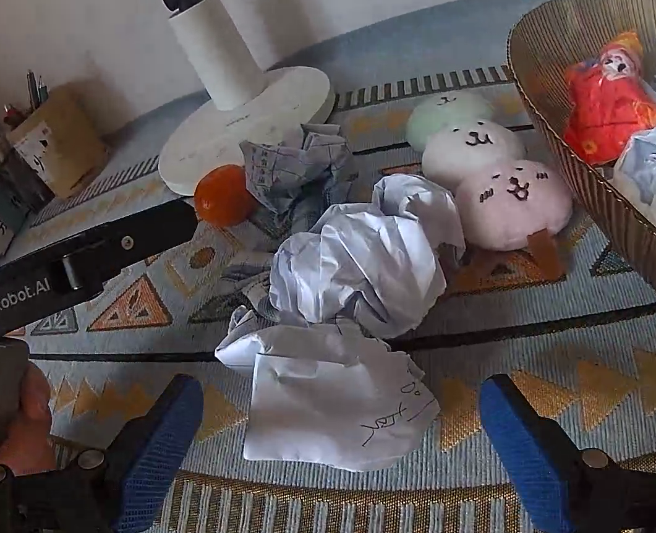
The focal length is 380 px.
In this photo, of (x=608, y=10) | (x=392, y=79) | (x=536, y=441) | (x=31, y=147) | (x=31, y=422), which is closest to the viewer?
(x=536, y=441)

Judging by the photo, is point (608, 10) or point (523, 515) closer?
point (523, 515)

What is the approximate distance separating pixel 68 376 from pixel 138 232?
0.158 meters

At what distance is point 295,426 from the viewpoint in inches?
3.71

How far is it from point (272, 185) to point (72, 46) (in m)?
0.368

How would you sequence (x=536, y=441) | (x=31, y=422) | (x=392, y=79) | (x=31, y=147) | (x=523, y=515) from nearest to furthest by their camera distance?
(x=536, y=441)
(x=523, y=515)
(x=31, y=422)
(x=392, y=79)
(x=31, y=147)

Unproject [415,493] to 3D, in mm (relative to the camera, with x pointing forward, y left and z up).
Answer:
(114, -30, -79)

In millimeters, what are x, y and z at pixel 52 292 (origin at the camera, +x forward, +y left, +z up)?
(104, 93, -8)

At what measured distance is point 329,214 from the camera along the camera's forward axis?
0.152 meters

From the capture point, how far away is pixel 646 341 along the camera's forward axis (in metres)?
0.110

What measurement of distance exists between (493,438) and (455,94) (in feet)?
0.582

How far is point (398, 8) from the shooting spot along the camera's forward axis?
289mm

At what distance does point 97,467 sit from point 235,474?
0.086 meters

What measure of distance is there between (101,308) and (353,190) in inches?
7.53

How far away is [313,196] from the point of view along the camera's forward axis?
20.3cm

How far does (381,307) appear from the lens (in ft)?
0.408

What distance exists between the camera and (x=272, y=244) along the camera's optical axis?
21.1cm

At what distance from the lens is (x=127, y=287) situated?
23.8 centimetres

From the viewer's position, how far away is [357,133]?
9.70 inches

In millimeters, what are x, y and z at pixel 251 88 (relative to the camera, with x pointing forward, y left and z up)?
(297, 65, 152)

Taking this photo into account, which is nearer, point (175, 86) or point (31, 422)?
point (31, 422)

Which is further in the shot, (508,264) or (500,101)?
(500,101)

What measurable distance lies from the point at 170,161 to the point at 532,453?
30.7 cm
